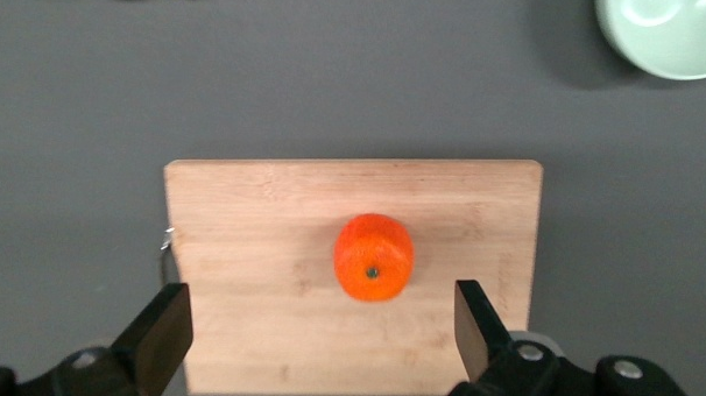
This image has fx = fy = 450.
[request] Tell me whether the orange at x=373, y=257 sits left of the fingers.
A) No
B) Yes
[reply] A)
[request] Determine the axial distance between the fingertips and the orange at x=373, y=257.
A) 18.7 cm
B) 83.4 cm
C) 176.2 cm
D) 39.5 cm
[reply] A)
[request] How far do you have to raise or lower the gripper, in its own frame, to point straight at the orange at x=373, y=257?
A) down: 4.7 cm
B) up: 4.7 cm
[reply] A)
